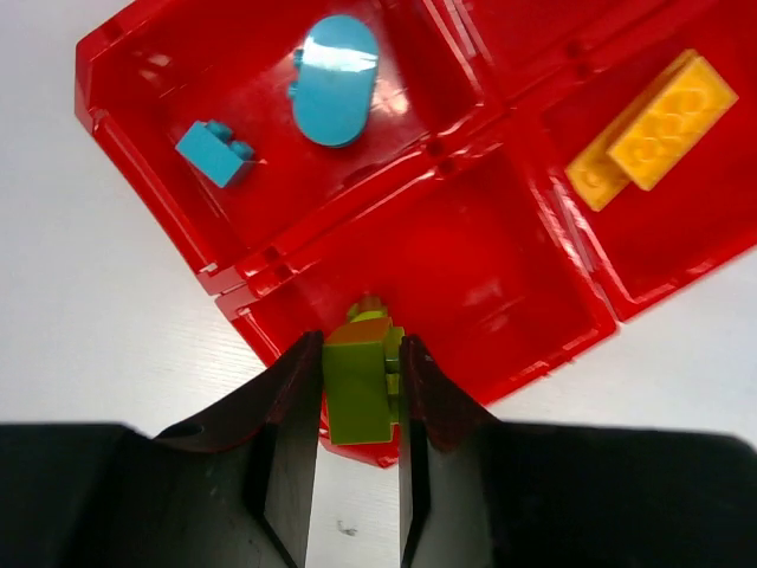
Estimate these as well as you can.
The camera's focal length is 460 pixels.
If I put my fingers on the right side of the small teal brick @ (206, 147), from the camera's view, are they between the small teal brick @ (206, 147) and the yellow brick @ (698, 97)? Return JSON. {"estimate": "yes"}
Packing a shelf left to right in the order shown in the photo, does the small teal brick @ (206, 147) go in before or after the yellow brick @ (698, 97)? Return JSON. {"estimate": "before"}
